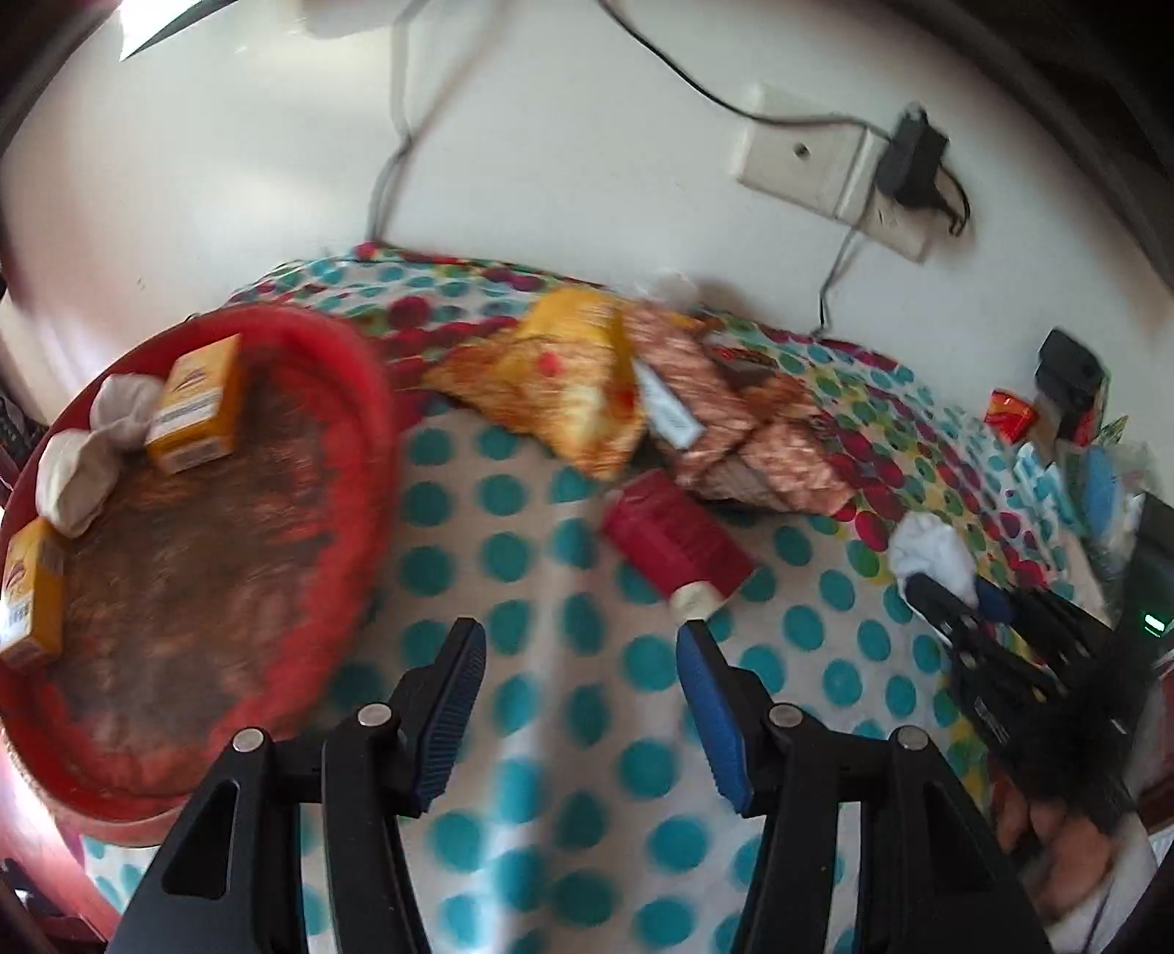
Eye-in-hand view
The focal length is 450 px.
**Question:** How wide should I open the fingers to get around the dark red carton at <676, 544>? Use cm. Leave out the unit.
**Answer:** 3.8

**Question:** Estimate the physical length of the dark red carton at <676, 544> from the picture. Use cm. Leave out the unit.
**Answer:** 6.0

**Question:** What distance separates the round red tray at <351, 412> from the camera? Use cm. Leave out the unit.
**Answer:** 22.4

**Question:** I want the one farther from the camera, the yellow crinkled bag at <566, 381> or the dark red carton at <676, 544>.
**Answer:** yellow crinkled bag

